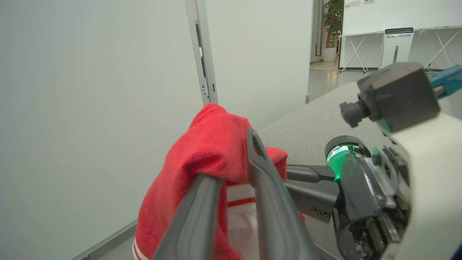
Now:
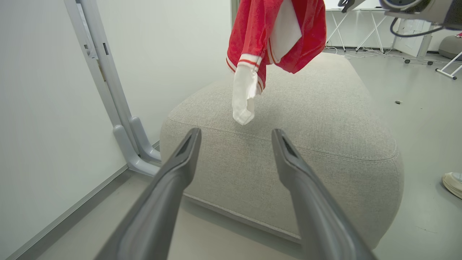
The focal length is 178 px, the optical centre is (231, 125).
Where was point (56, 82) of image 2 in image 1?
[184, 110]
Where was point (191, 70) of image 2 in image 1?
[271, 98]
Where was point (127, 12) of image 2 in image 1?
[229, 60]
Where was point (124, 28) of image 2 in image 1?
[226, 72]
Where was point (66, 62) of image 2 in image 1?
[191, 98]
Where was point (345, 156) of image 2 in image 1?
hidden
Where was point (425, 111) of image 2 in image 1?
out of view
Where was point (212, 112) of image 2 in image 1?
[285, 143]
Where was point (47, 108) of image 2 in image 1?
[177, 126]
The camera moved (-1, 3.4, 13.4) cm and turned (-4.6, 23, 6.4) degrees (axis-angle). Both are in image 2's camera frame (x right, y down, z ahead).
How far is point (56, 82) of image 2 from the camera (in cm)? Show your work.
In image 1: (184, 110)
Lens distortion: too large to triangulate
Depth ≈ 41.3 cm
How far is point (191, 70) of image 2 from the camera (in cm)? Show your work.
In image 1: (271, 98)
Lens distortion: small
With the camera's turn undone = (271, 98) rotated by (4.6, -23, -6.4) degrees = (195, 83)
Disparity in y = 83 - 70 = 13 px
Pixels from centre = 83 - 125 = -42 px
Depth = (focal length · move down - pixels from centre · move ahead) / disparity = (178 · 3.4 - (-42) · 13.4) / 13 = (605.2 - (-562.8)) / 13 = 1168 / 13 = 89.8 cm
